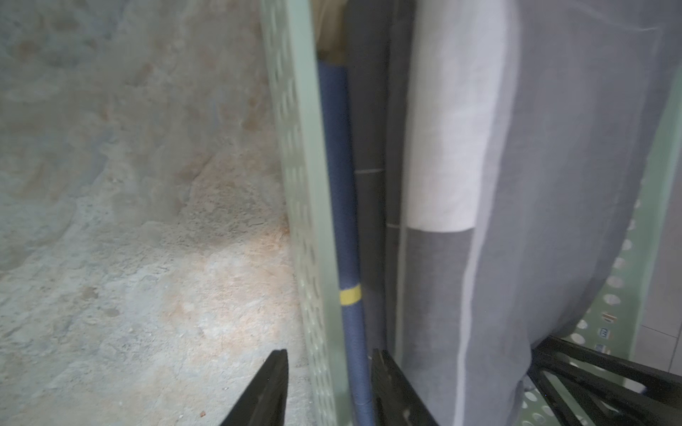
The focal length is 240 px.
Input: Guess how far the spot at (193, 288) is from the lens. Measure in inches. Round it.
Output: I'd say 5 in.
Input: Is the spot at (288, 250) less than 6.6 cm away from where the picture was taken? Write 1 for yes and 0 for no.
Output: 0
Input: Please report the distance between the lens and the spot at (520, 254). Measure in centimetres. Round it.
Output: Close to 10 cm.
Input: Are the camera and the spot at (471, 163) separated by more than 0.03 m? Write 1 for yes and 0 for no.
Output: 1
